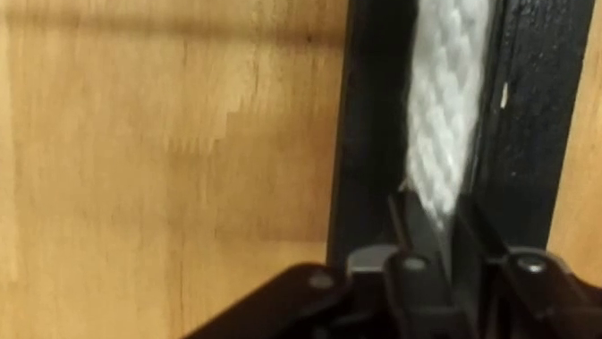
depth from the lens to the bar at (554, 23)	18.2 cm.
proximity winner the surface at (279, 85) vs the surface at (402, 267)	The surface at (402, 267).
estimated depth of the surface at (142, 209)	25.4 cm.
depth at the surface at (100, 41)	23.3 cm.
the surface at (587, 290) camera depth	12.7 cm.
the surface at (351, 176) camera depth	19.9 cm.
